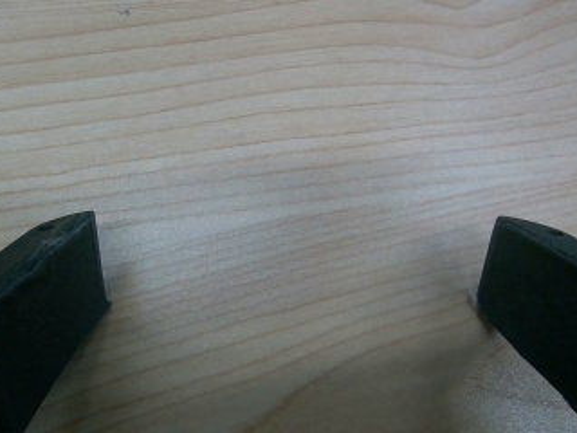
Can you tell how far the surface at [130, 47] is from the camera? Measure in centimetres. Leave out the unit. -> 13.7
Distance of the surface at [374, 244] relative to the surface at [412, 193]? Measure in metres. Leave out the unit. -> 0.022
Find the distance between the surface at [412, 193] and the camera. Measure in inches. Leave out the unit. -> 5.1
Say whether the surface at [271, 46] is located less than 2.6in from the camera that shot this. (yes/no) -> No
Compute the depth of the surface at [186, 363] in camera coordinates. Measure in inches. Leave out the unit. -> 4.0
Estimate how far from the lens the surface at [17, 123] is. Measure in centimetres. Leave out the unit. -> 11.9
